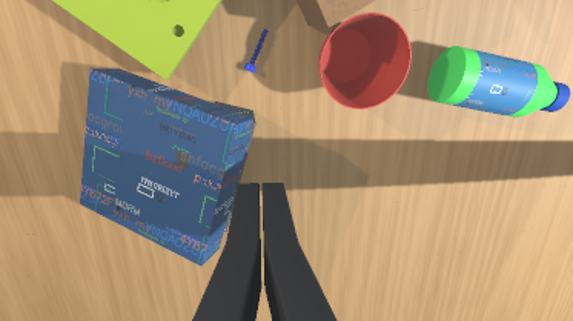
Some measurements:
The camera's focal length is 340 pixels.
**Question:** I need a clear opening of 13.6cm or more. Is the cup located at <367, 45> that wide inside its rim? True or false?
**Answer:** false

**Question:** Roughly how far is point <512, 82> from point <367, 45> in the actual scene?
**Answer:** 13.6cm

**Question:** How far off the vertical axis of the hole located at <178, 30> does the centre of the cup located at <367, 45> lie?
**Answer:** 16.1cm

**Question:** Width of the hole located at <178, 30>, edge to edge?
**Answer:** 1.0cm

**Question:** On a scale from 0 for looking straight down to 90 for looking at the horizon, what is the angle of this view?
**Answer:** 24°

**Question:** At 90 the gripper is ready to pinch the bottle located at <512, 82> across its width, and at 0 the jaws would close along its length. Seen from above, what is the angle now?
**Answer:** 12°

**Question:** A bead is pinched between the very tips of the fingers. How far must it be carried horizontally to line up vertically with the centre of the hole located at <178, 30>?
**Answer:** 7.4cm

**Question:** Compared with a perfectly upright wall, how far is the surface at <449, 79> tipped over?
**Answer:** 0°

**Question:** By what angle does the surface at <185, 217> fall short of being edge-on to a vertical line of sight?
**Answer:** 63°

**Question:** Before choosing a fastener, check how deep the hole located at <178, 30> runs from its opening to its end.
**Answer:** 0.7cm

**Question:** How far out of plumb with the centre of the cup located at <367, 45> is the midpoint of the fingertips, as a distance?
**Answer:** 10.8cm

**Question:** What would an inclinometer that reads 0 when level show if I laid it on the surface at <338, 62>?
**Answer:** 0°

